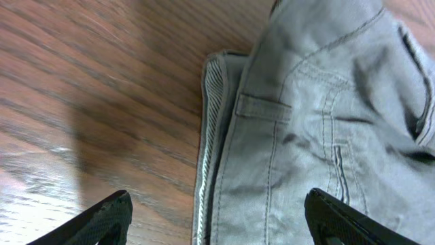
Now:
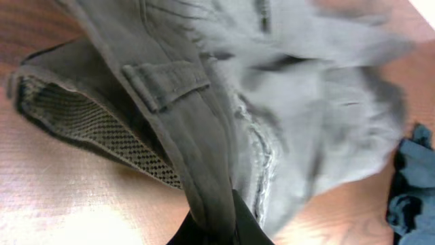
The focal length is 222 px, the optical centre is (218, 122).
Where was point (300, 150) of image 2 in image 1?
out of view
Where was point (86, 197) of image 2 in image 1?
out of view
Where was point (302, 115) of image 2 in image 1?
out of view
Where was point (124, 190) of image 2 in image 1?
out of view
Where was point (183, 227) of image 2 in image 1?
on the gripper
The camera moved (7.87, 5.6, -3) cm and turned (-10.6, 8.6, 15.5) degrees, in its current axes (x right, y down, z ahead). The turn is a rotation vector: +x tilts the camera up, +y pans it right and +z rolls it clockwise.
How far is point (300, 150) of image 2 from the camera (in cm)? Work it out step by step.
In image 1: out of view, so can't triangulate
Estimated depth ≈ 32.6 cm
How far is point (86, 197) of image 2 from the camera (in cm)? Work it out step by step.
In image 1: out of view, so can't triangulate
Estimated depth ≈ 18.0 cm
